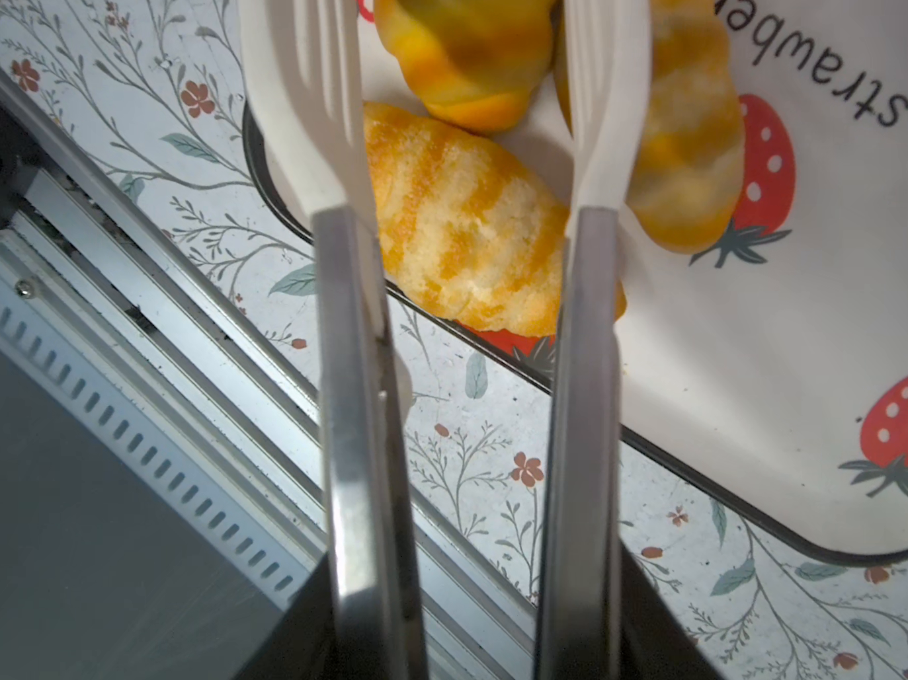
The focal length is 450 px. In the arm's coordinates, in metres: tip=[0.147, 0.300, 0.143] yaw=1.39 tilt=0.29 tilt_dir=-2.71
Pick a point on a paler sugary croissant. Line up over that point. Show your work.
Paler sugary croissant: pixel (459, 225)
Going straight down, the gripper lands at: (516, 333)
Error right in the picture ≈ -0.018 m
Error up in the picture ≈ 0.052 m
Picture right, in the arm's axes = (cos(yaw), sin(yaw)) = (cos(1.39), sin(1.39)) = (0.180, 0.984)
Picture up, in the arm's axes = (-sin(yaw), cos(yaw)) = (-0.984, 0.180)
Move = error right × picture right + error up × picture up = -0.018 × (0.180, 0.984) + 0.052 × (-0.984, 0.180) = (-0.054, -0.008) m
Goal = tip + move = (0.147, 0.300) + (-0.054, -0.008) = (0.093, 0.292) m
Distance to move = √((-0.054)² + (-0.008)²) = 0.055 m
Lined up before moving (within 0.02 m)? 0.055 ≥ 0.02, so no
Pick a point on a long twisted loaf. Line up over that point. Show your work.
Long twisted loaf: pixel (687, 115)
Going straight down, the gripper lands at: (516, 333)
Error right in the picture ≈ 0.058 m
Error up in the picture ≈ 0.086 m
Picture right, in the arm's axes = (cos(yaw), sin(yaw)) = (cos(1.39), sin(1.39)) = (0.180, 0.984)
Picture up, in the arm's axes = (-sin(yaw), cos(yaw)) = (-0.984, 0.180)
Move = error right × picture right + error up × picture up = 0.058 × (0.180, 0.984) + 0.086 × (-0.984, 0.180) = (-0.074, 0.073) m
Goal = tip + move = (0.147, 0.300) + (-0.074, 0.073) = (0.073, 0.373) m
Distance to move = √((-0.074)² + 0.073²) = 0.104 m
Lined up before moving (within 0.02 m)? 0.104 ≥ 0.02, so no
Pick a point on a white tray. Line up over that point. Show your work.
White tray: pixel (845, 273)
Going straight down, the gripper lands at: (516, 333)
Error right in the picture ≈ 0.137 m
Error up in the picture ≈ 0.029 m
Picture right, in the arm's axes = (cos(yaw), sin(yaw)) = (cos(1.39), sin(1.39)) = (0.180, 0.984)
Picture up, in the arm's axes = (-sin(yaw), cos(yaw)) = (-0.984, 0.180)
Move = error right × picture right + error up × picture up = 0.137 × (0.180, 0.984) + 0.029 × (-0.984, 0.180) = (-0.004, 0.140) m
Goal = tip + move = (0.147, 0.300) + (-0.004, 0.140) = (0.143, 0.440) m
Distance to move = √((-0.004)² + 0.140²) = 0.140 m
Lined up before moving (within 0.02 m)? 0.140 ≥ 0.02, so no
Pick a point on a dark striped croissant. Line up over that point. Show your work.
Dark striped croissant: pixel (459, 12)
Going straight down, the gripper lands at: (516, 333)
Error right in the picture ≈ -0.017 m
Error up in the picture ≈ 0.115 m
Picture right, in the arm's axes = (cos(yaw), sin(yaw)) = (cos(1.39), sin(1.39)) = (0.180, 0.984)
Picture up, in the arm's axes = (-sin(yaw), cos(yaw)) = (-0.984, 0.180)
Move = error right × picture right + error up × picture up = -0.017 × (0.180, 0.984) + 0.115 × (-0.984, 0.180) = (-0.116, 0.004) m
Goal = tip + move = (0.147, 0.300) + (-0.116, 0.004) = (0.031, 0.304) m
Distance to move = √((-0.116)² + 0.004²) = 0.116 m
Lined up before moving (within 0.02 m)? 0.116 ≥ 0.02, so no
